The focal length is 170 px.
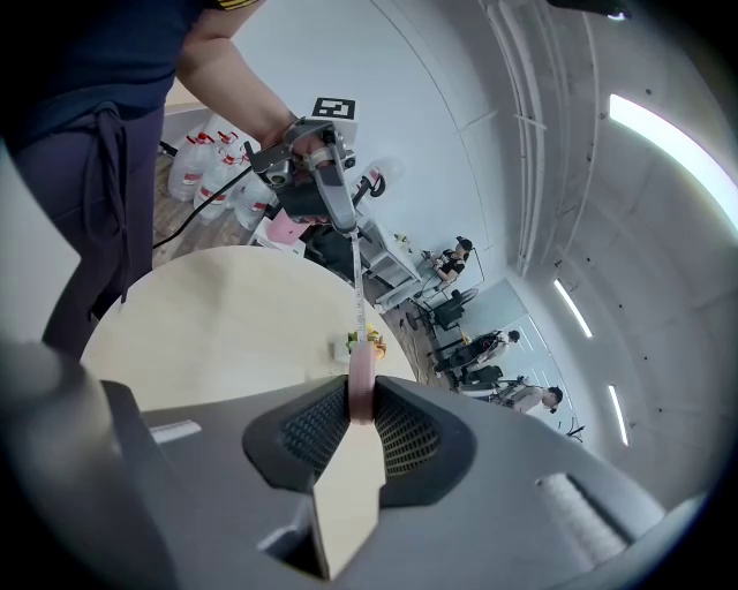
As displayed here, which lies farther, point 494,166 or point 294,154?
point 494,166

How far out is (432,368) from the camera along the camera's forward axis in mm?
3121

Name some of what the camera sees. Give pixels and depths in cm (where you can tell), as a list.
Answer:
- tape (359, 295)
- pink case (360, 380): 9.2 cm

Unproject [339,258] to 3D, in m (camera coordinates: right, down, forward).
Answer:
(-0.228, -0.269, 1.411)

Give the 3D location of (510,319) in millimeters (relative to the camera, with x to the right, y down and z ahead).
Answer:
(3444, 690, 3470)

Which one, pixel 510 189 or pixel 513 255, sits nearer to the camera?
pixel 510 189

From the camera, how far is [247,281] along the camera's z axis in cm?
36.7

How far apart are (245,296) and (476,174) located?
2.74m

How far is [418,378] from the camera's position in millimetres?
2435

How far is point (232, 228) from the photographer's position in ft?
4.07

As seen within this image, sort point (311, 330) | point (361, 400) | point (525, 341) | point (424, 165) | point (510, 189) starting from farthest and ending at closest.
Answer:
point (525, 341) > point (510, 189) > point (424, 165) > point (311, 330) > point (361, 400)

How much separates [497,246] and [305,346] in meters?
4.11

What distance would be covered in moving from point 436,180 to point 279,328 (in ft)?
7.49

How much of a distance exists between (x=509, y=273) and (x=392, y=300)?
354.1 cm

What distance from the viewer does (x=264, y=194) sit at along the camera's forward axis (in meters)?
1.24

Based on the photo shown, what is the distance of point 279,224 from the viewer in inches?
43.43

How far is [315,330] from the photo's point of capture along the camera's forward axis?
1.525 feet

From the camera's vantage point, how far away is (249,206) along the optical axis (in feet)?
4.17
